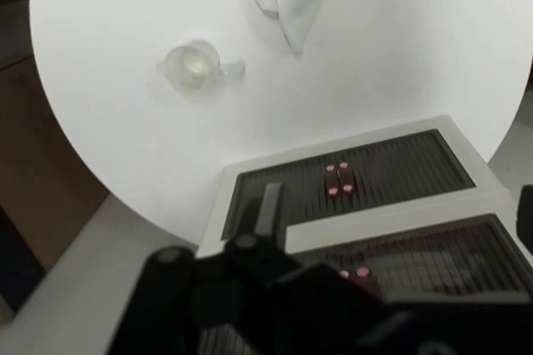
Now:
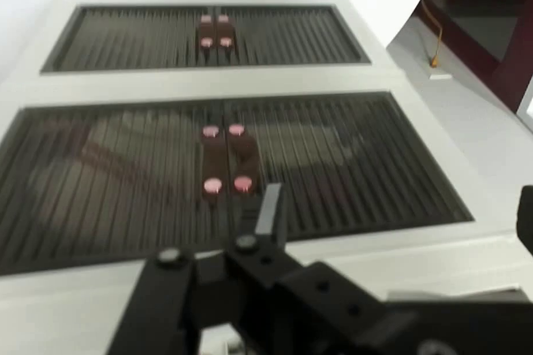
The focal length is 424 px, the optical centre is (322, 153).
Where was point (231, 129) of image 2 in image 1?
[358, 272]
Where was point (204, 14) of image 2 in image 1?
[328, 164]
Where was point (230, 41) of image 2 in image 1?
[350, 186]
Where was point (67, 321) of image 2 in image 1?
out of view
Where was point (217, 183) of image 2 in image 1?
hidden
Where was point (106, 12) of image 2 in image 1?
[259, 176]
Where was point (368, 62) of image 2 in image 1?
[472, 185]
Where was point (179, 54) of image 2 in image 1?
[313, 204]
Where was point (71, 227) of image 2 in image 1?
out of view
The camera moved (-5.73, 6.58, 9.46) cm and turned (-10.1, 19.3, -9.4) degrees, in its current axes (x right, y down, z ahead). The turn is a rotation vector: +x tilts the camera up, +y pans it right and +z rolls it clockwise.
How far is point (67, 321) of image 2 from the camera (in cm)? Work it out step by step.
Match in image 1: out of view, so can't triangulate
Depth ≈ 25.5 cm
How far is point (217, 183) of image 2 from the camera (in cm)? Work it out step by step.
Match in image 1: hidden, so can't triangulate
Depth ≈ 34.6 cm
